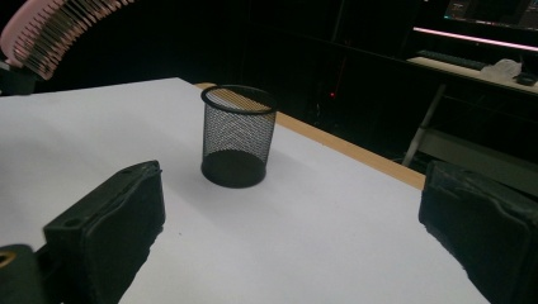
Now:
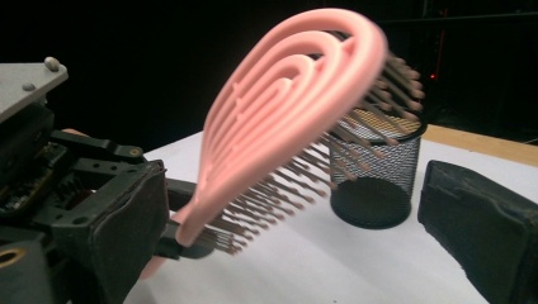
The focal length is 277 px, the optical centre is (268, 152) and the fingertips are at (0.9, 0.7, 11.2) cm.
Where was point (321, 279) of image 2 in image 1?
[173, 218]
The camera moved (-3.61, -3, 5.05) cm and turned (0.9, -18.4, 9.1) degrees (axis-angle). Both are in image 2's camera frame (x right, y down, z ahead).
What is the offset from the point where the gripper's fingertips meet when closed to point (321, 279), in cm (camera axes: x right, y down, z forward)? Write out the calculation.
Match in image 1: (173, 218)
Lens distortion: small
Without the rotation = (173, 218) rotated by (-0.9, 18.4, -9.1) degrees = (276, 226)
Disparity in y = 226 − 279 = -53 px
Pixels from centre = 226 − 152 = 74 px
Depth = (focal length × move down − pixels from centre × move ahead) ÷ disparity = (277 × (-3) − 74 × 5.05) ÷ (-53) = (-831 − 373.7) ÷ (-53) = -1204.7 ÷ (-53) = 22.7 cm
Right of the camera ≈ 4.4 cm
Down from the camera ≈ 10.5 cm
From the fingertips = (right, down, depth) − fingertips = (4.4, 10.5, 22.7) − (0.9, 0.7, 11.2) = (3.5, 9.8, 11.5) cm
Between the fingers? no
